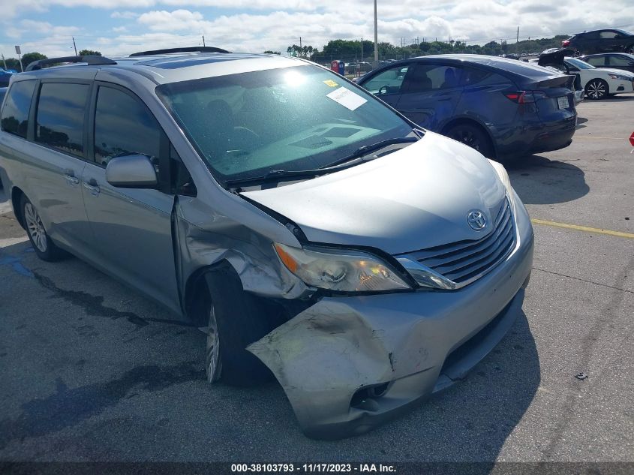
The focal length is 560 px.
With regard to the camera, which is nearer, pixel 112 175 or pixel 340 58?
pixel 112 175

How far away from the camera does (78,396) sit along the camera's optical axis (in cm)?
328

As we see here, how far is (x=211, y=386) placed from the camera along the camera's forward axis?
325 cm

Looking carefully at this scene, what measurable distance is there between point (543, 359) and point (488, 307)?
2.53 feet

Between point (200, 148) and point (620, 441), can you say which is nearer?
point (620, 441)

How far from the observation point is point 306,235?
2572mm

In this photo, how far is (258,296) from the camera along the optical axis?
2.73 m

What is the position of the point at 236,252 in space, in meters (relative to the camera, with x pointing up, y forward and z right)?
(-0.08, 2.85, -0.41)

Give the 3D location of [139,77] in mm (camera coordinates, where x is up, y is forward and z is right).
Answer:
(1015, 3586, -1130)

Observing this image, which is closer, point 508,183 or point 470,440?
point 470,440

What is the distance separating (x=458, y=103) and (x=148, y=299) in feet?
17.1

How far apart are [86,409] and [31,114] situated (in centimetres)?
297

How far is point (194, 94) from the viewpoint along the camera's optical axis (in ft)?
11.4

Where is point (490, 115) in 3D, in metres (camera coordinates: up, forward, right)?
(1.56, 7.24, 2.22)

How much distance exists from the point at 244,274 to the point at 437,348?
3.23ft

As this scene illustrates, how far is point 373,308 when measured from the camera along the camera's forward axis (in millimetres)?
2418

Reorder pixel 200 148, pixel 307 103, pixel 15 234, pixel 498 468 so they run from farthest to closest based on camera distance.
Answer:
pixel 15 234
pixel 307 103
pixel 200 148
pixel 498 468

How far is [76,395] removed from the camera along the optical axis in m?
3.29

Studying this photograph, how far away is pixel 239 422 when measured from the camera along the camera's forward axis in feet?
9.53

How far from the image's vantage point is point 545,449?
2.53m

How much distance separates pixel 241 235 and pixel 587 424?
1.89 meters

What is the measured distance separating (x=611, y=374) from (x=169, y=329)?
110 inches

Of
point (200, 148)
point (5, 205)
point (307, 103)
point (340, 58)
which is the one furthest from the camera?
point (340, 58)
